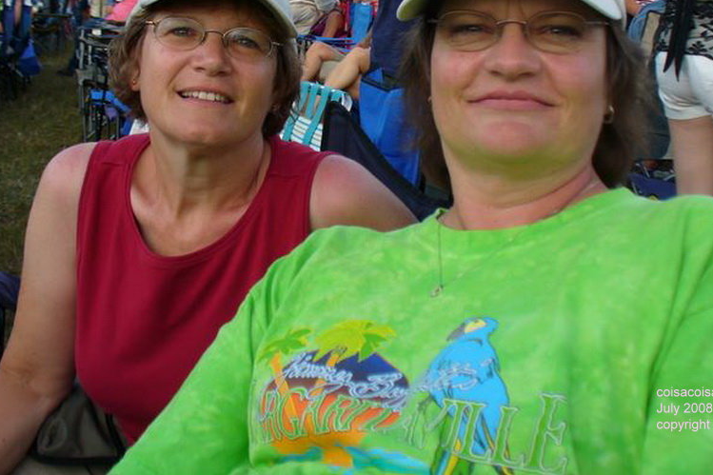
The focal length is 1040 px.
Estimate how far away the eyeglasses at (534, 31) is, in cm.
83.9
